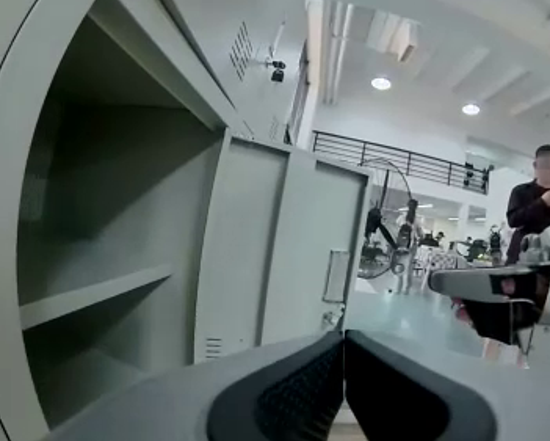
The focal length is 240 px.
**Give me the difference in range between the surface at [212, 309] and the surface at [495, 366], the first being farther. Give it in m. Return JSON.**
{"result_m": 0.313}

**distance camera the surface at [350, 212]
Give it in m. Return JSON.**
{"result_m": 0.396}

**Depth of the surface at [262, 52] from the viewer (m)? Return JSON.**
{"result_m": 0.370}

